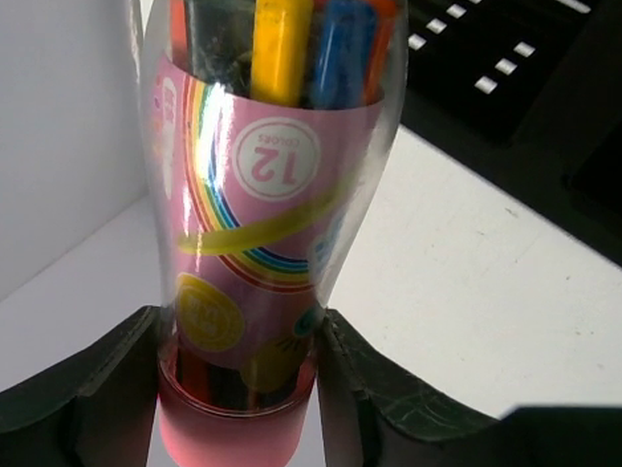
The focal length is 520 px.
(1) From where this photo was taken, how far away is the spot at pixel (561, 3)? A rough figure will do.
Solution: That's 8 in.
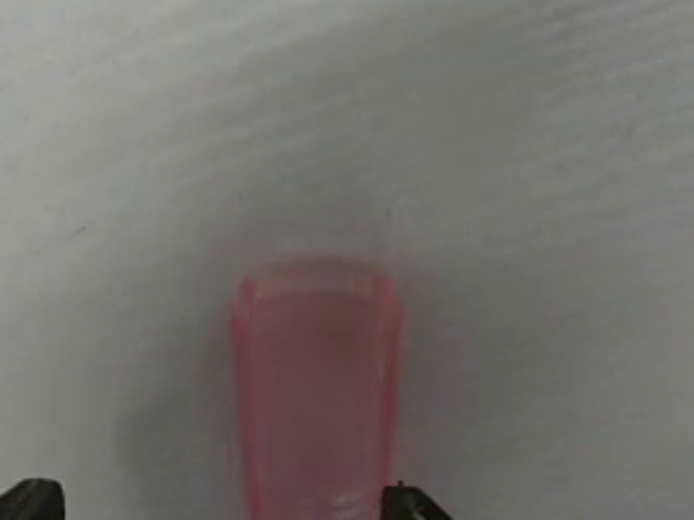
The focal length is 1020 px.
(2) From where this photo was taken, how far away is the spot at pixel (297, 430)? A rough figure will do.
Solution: That's 7 in.
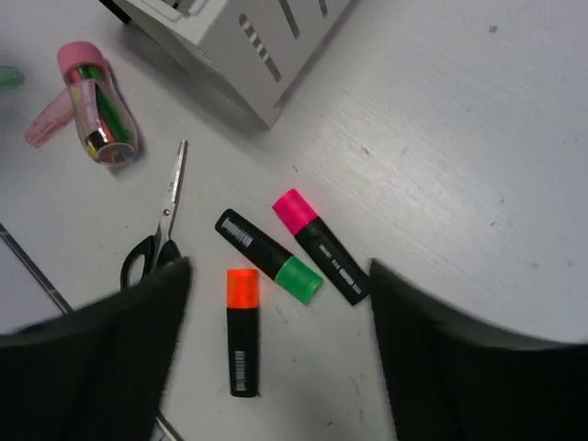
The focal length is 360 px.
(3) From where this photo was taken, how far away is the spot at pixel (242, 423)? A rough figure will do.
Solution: That's 12 in.
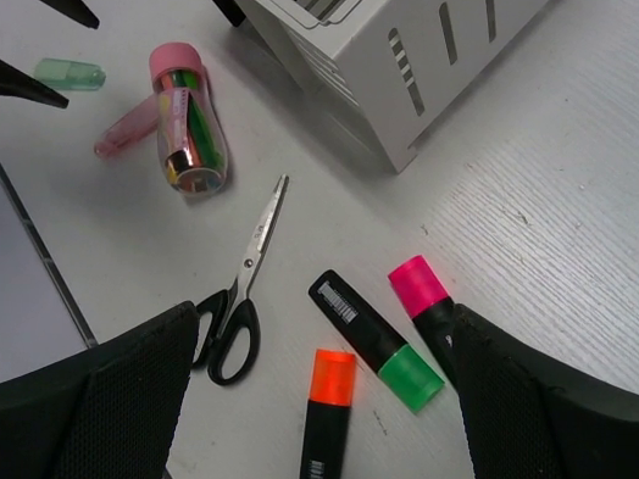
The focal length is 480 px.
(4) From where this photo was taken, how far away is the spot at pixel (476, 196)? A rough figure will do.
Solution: That's 12 in.
